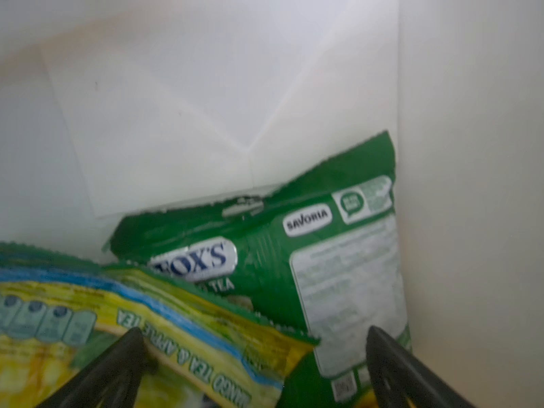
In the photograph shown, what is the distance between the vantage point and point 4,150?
0.09 metres

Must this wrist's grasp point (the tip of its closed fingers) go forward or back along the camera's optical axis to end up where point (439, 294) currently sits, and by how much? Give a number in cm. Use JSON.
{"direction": "forward", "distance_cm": 5.6}

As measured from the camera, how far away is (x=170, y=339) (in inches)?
3.46

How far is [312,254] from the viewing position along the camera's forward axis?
10.2 cm

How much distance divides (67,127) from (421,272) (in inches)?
7.68

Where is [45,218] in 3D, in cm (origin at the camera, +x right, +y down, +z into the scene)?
(-10.2, 0.6, 9.6)

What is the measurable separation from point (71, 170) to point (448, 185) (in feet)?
0.62

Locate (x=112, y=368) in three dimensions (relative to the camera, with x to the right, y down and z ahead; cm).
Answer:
(-5.1, 4.9, 6.9)

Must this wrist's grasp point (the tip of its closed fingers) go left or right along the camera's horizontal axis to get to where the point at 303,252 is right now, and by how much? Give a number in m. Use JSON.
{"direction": "right", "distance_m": 0.021}

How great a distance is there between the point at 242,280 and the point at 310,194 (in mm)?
47

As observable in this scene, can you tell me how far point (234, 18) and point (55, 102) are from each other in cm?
8.0

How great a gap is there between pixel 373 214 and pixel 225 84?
0.09m

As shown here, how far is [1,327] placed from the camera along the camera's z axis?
74mm

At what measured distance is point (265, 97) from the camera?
103 millimetres

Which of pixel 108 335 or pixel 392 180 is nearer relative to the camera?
pixel 108 335

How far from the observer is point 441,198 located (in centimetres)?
13.5

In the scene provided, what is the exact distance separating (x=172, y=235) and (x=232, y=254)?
2.8 centimetres

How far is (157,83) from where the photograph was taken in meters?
0.09

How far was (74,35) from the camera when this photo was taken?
8.5 cm

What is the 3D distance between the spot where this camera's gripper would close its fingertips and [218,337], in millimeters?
15

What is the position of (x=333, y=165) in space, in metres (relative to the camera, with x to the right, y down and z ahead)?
(0.027, -0.016, 0.106)

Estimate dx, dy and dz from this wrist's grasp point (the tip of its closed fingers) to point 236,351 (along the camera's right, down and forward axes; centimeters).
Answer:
(-0.8, 0.6, 0.2)

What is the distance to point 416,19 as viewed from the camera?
112 millimetres

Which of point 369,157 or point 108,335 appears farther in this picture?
point 369,157
